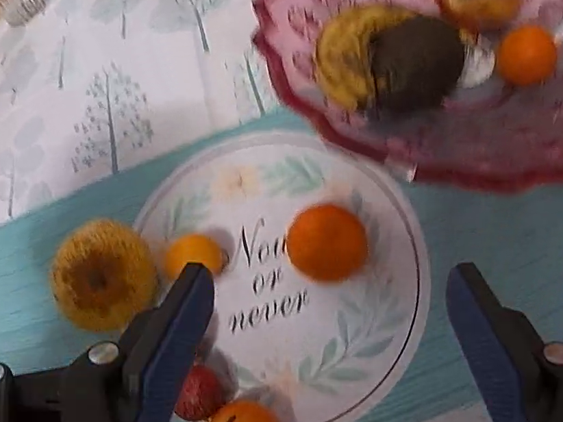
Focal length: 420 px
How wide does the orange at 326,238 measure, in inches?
About 1.7 inches.

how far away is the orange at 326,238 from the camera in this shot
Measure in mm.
218 millimeters from the camera.

